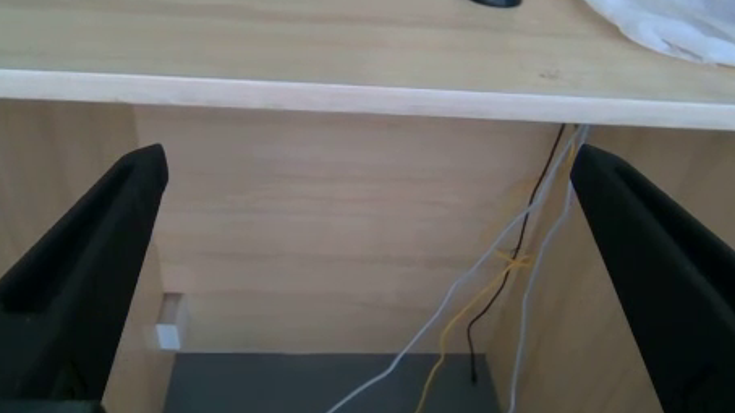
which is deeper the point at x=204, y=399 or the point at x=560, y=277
The point at x=204, y=399.

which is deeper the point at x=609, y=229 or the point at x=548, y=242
The point at x=548, y=242.

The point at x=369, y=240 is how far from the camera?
103.2 cm.

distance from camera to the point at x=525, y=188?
96.6 cm.

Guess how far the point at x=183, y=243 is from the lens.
99.7 cm.

